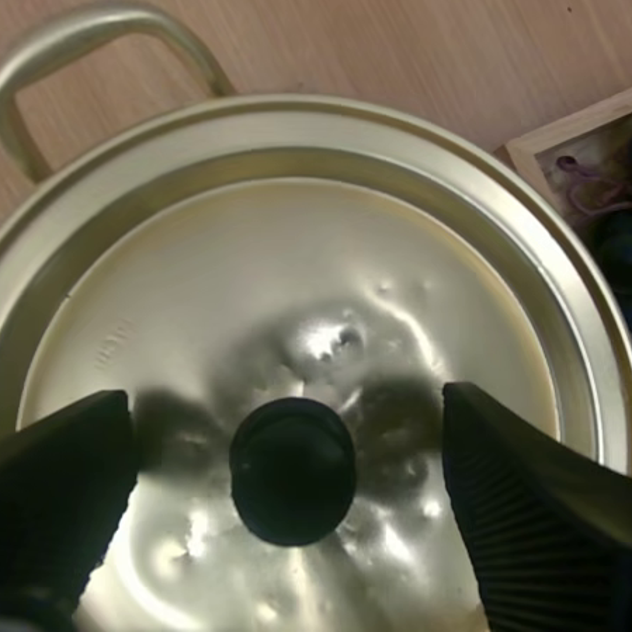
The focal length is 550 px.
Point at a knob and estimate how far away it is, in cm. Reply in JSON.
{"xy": [295, 471], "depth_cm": 10.0}
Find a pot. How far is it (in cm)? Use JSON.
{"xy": [90, 35], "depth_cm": 11.5}
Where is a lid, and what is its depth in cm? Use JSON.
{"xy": [315, 268], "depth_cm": 13.1}
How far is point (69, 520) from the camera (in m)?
0.093
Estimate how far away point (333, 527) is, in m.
0.102
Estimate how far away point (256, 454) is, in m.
0.100
